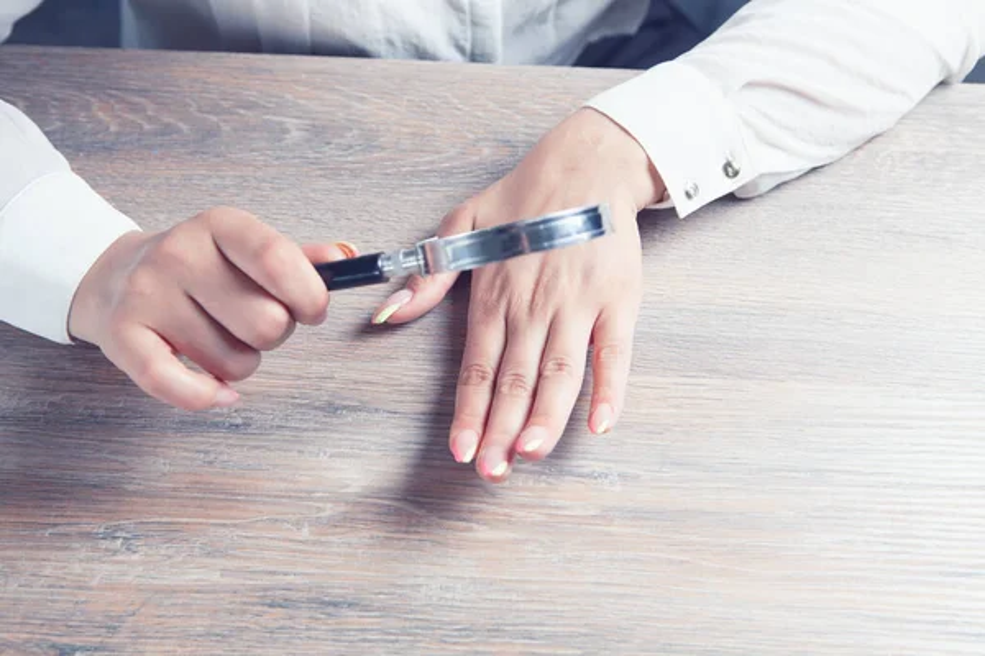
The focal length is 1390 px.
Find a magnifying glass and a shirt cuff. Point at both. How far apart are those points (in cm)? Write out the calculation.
Magnifying glass: at (470, 250), depth ≈ 54.3 cm
Shirt cuff: at (682, 133), depth ≈ 76.1 cm
Offset across the image ≈ 13.6 cm
Depth offset = 76.1 − 54.3 = 21.8 cm
Total distance = √(offset across the image² + depth offset²) = √(13.6² + 21.8²) = 25.7 cm
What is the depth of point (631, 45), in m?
1.01
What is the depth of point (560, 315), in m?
0.69
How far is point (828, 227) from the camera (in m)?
0.75
